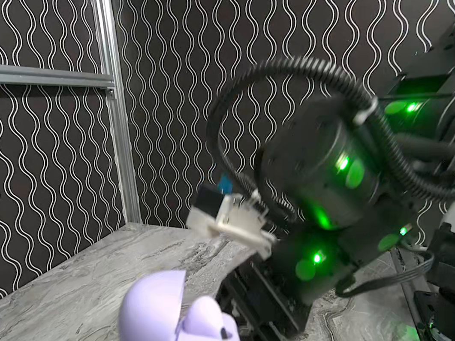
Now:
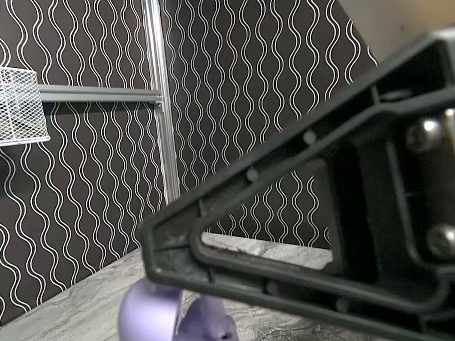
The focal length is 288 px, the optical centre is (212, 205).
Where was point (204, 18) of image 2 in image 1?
[158, 0]
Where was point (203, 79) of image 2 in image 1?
[158, 66]
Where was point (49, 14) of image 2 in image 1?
out of view
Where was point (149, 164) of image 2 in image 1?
[101, 155]
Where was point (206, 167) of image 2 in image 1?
[164, 159]
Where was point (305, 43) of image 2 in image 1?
[262, 33]
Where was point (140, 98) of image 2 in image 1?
[89, 82]
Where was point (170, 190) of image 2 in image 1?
[125, 182]
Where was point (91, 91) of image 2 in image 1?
[30, 72]
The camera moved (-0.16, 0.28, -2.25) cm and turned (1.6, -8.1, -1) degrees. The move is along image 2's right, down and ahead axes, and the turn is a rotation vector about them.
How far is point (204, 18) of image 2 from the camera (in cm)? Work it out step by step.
Match in image 1: (158, 0)
Lens distortion: small, but non-square pixels can throw off triangulation
Estimated depth ≈ 77.6 cm
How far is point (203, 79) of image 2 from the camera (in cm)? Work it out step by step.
Match in image 1: (158, 66)
Lens distortion: small, but non-square pixels can throw off triangulation
Estimated depth ≈ 82.7 cm
